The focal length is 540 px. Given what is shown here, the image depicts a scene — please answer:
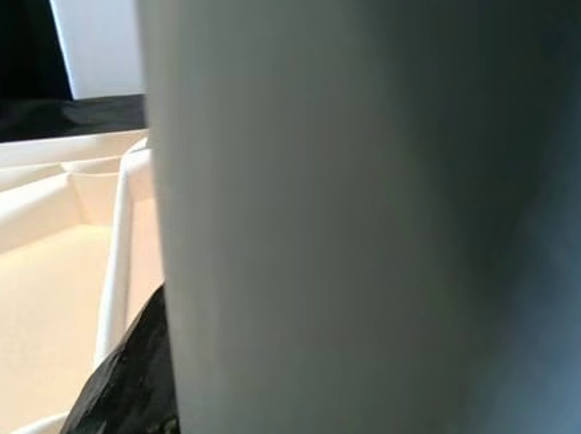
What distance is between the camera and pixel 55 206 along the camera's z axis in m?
0.297

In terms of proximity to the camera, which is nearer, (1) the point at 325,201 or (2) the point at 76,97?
(1) the point at 325,201

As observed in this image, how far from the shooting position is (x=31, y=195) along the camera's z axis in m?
0.289

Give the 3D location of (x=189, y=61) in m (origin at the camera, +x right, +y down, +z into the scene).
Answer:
(-0.010, -0.016, 0.054)

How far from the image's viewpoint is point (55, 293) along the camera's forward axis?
0.246 m

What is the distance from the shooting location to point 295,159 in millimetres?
51

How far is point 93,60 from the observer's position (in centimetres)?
58.5

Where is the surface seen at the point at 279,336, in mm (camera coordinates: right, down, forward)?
(-1, 13, 58)

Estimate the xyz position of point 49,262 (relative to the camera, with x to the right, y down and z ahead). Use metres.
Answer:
(-0.122, 0.023, 0.270)

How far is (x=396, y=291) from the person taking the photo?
0.173 ft

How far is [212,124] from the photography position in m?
0.053

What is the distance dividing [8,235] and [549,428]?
0.289 meters

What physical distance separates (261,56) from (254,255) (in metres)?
0.020

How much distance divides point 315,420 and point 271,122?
3.3 cm

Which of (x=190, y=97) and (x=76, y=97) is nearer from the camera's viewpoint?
(x=190, y=97)

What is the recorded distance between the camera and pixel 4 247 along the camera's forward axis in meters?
0.282

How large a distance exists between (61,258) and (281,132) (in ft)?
0.829

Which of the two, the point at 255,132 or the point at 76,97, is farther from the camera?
the point at 76,97

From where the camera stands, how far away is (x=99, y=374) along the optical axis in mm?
71

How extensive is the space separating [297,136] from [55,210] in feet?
0.913
